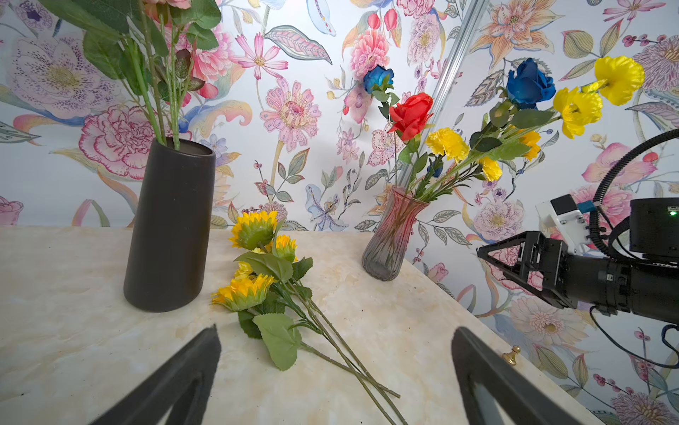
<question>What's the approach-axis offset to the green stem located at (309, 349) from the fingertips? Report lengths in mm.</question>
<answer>165 mm</answer>
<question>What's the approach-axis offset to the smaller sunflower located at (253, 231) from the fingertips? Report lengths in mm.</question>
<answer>301 mm</answer>
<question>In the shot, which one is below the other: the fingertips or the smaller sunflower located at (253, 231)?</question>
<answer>the fingertips</answer>
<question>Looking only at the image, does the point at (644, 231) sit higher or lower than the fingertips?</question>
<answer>higher</answer>
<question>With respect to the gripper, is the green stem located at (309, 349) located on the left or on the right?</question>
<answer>left</answer>
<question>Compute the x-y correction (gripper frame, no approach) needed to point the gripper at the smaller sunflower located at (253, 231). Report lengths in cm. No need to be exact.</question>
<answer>left by 15 cm, then down by 14 cm</answer>
